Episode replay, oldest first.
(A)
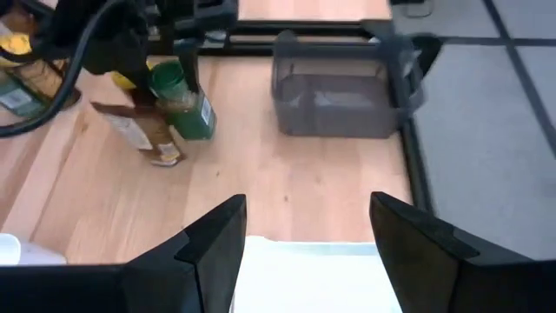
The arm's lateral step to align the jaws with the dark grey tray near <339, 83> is 3.4 inches to the right.
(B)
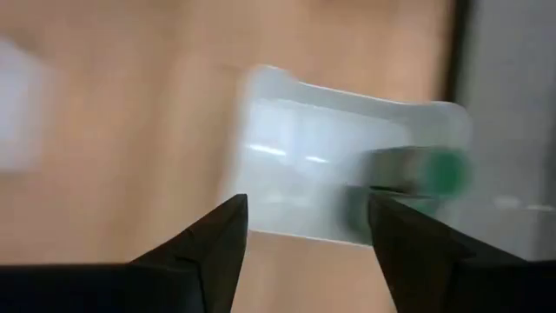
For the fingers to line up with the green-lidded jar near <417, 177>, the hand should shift 3.9 inches to the right.
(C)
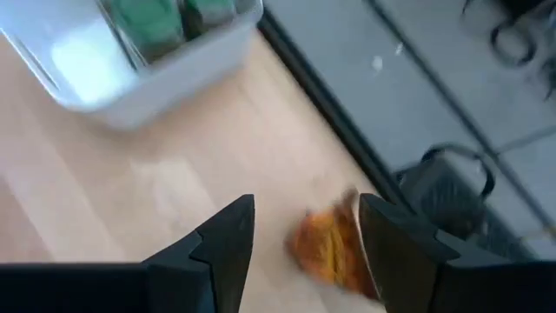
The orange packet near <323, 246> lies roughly 4.6 inches from the fingertips.
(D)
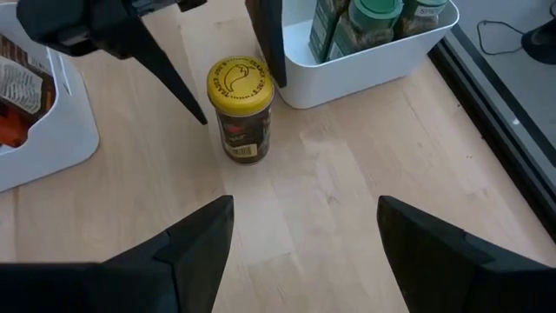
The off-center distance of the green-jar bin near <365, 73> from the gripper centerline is 3.1 inches to the right.
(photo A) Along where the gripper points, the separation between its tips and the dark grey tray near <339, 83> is 15.4 inches.
